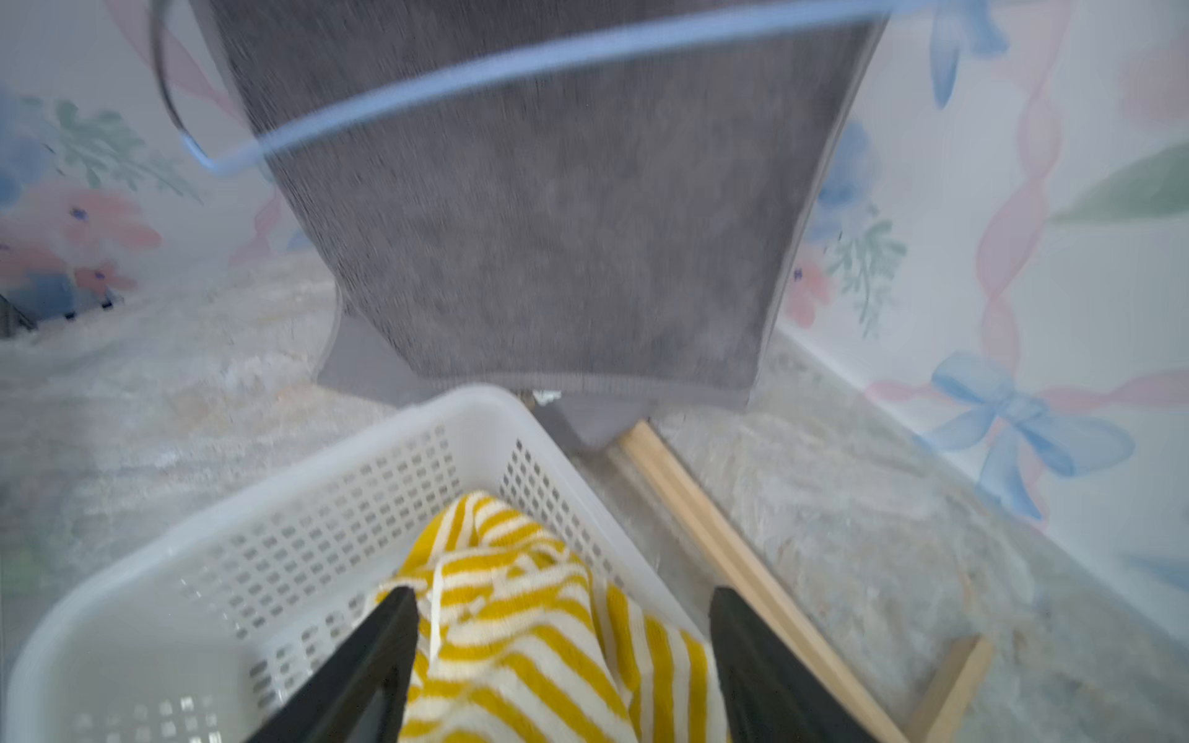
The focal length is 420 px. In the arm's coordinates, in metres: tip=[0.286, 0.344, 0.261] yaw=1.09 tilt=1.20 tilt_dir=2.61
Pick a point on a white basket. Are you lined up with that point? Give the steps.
White basket: at (308, 488)
Going straight down, the gripper lands at: (532, 685)
Offset right in the picture ≈ -0.138 m
Offset up in the picture ≈ 0.090 m
Picture right, in the arm's axes = (cos(yaw), sin(yaw)) = (cos(1.09), sin(1.09)) = (0.462, 0.887)
Picture up, in the arm's axes = (-sin(yaw), cos(yaw)) = (-0.887, 0.462)
Move = offset right × picture right + offset up × picture up = -0.138 × (0.462, 0.887) + 0.090 × (-0.887, 0.462) = (-0.144, -0.081) m
Target = tip + move = (0.286, 0.344) + (-0.144, -0.081) = (0.142, 0.263) m
Distance to move = √((-0.144)² + (-0.081)²) = 0.165 m
Lined up (within 0.02 m)? 0.165 ≥ 0.02, so no
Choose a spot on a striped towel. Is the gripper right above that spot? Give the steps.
Striped towel: at (513, 618)
Going straight down, the gripper lands at: (532, 685)
Offset right in the picture ≈ -0.011 m
Offset up in the picture ≈ 0.027 m
Picture right, in the arm's axes = (cos(yaw), sin(yaw)) = (cos(1.09), sin(1.09)) = (0.462, 0.887)
Picture up, in the arm's axes = (-sin(yaw), cos(yaw)) = (-0.887, 0.462)
Move = offset right × picture right + offset up × picture up = -0.011 × (0.462, 0.887) + 0.027 × (-0.887, 0.462) = (-0.029, 0.003) m
Target = tip + move = (0.286, 0.344) + (-0.029, 0.003) = (0.257, 0.347) m
Distance to move = √((-0.029)² + 0.003²) = 0.029 m
Lined up (within 0.02 m)? 0.029 ≥ 0.02, so no
